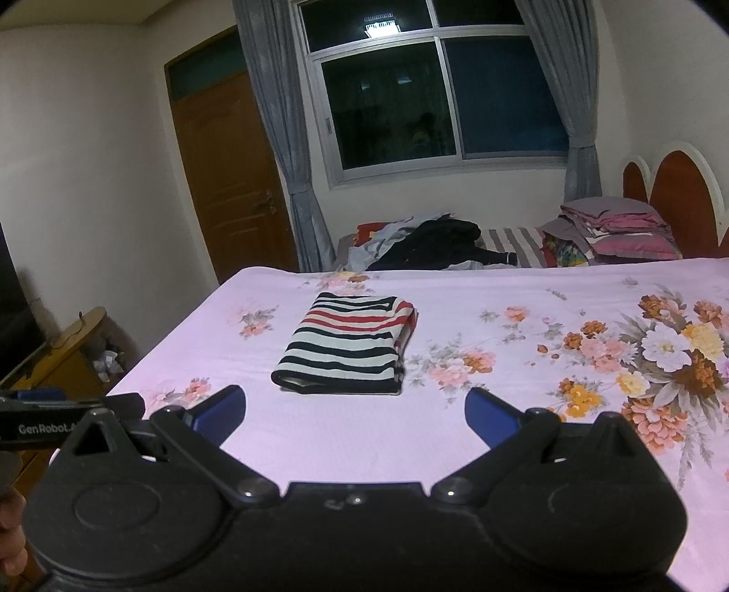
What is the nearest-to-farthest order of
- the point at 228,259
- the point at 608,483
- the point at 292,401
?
1. the point at 608,483
2. the point at 292,401
3. the point at 228,259

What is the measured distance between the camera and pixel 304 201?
2.170m

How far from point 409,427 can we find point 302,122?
211.6 centimetres

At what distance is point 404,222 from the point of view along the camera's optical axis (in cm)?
177.9

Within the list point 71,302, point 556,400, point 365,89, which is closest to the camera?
point 556,400

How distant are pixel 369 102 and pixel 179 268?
194.4 centimetres

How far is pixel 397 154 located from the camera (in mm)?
2077

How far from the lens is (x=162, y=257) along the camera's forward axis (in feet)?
7.664

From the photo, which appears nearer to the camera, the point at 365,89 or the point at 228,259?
the point at 365,89

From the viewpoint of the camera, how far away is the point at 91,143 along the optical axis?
5.161 ft

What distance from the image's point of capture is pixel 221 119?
6.936 ft

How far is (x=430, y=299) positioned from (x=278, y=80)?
1877mm

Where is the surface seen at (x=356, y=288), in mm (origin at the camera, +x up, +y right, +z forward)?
(56, -5, 896)

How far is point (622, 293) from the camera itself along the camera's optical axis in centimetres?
62.2

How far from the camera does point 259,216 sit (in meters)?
2.415

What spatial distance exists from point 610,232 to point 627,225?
9.5 centimetres

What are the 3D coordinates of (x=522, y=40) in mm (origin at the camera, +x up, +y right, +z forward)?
(1715, 1044, 1457)

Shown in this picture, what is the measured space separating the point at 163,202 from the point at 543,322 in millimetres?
2709

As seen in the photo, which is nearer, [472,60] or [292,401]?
[292,401]

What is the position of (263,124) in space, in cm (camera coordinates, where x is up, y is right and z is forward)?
(130.6, -67.2, 207.5)

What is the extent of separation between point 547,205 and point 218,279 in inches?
104.27

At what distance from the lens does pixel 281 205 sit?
2.334 m

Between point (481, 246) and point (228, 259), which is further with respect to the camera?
point (228, 259)
